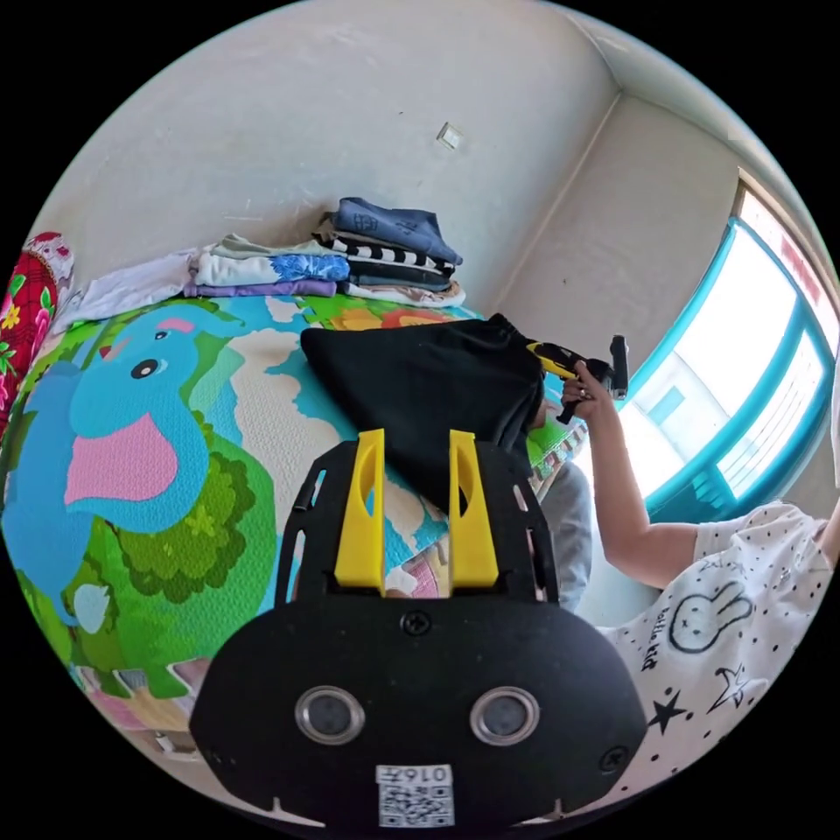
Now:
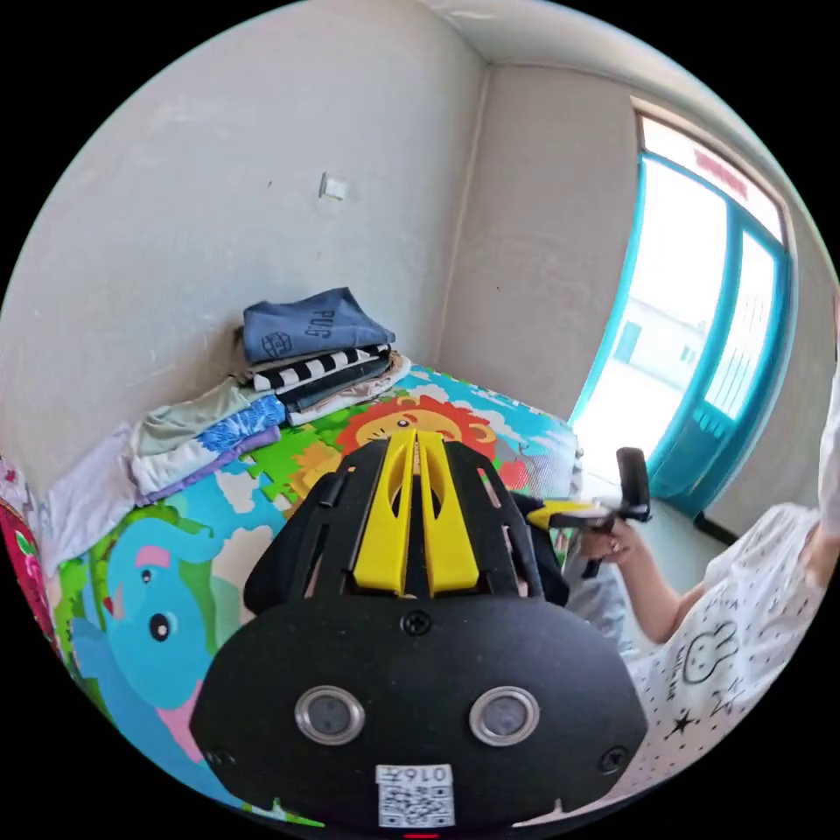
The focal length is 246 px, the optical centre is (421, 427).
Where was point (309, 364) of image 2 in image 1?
[384, 249]
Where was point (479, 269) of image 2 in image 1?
[554, 259]
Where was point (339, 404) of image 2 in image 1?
[393, 297]
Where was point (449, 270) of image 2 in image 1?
[525, 251]
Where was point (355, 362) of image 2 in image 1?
[421, 266]
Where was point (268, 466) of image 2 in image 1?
[315, 306]
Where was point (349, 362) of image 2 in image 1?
[416, 264]
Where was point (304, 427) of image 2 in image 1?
[356, 298]
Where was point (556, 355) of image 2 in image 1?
hidden
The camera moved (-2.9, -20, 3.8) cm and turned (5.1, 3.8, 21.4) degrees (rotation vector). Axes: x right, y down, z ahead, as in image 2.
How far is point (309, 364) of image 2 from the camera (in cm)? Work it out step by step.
In image 1: (384, 249)
Lens distortion: too large to triangulate
Estimated depth ≈ 53.4 cm
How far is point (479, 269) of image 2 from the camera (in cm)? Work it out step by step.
In image 1: (554, 259)
Lens distortion: too large to triangulate
Estimated depth ≈ 137.3 cm
